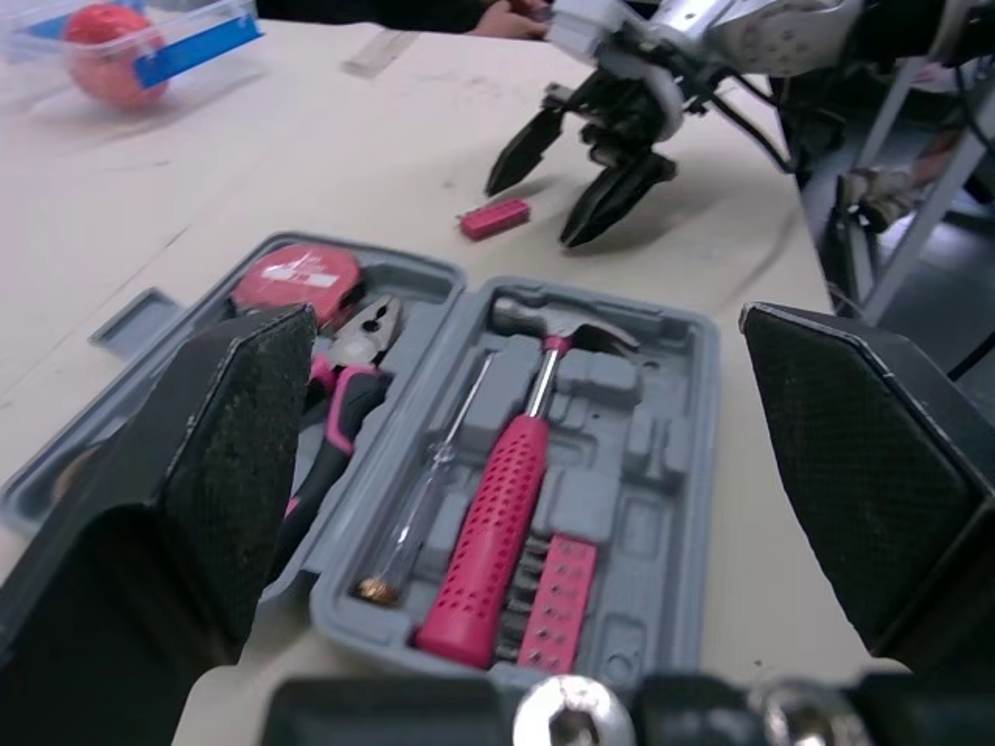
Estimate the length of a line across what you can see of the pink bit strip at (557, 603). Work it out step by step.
Real size ≈ 1.6 cm
Opposite edges: (535, 598), (585, 611)
Size in pixels = √((585 - 535)² + (611 - 598)²) = 52 px
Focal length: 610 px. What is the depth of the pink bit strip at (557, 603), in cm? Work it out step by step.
Distance from the camera = focal length × real size / size in pixels = 610 × 1.6 / 52 = 18.8 cm
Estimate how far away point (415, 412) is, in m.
0.247
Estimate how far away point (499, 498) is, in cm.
21.4
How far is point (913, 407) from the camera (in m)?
0.062
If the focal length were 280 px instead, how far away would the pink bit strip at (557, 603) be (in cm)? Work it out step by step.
Distance from the camera = focal length × real size / size in pixels = 280 × 1.6 / 52 = 8.6 cm
